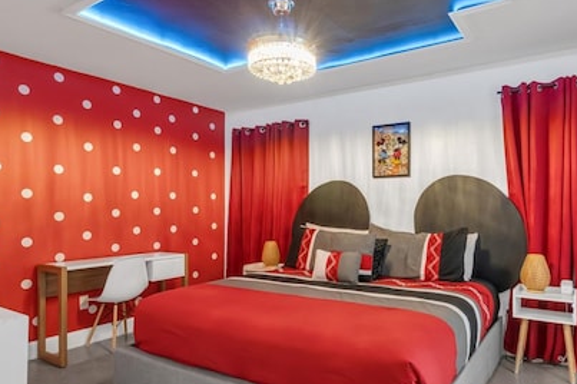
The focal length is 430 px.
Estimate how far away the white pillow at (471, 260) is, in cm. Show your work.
Opposite edges: (473, 232), (466, 281)
True size ≈ 38.3 cm
Size in pixels = sqrt((473 - 466)^2 + (281 - 232)^2) = 49 px
Distance = focal length * true size / size in pixels = 430 * 38.3 / 49 = 336.1 cm
